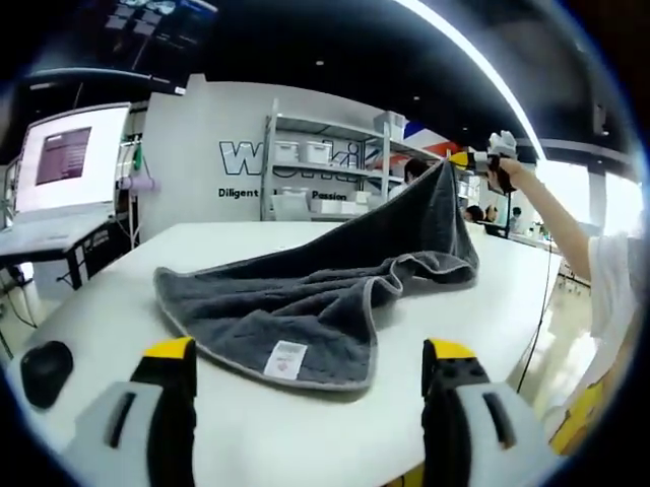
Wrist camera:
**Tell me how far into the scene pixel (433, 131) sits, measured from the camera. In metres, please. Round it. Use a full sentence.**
As far as I can tell, pixel (433, 131) is 3.5 meters from the camera.

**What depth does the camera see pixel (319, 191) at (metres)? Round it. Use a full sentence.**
The distance from the camera to pixel (319, 191) is 2.9 meters.

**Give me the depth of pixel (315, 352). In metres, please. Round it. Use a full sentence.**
The camera sees pixel (315, 352) at a depth of 0.2 meters.

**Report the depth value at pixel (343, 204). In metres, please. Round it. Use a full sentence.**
Seen from the camera, pixel (343, 204) lies at a depth of 2.5 meters.

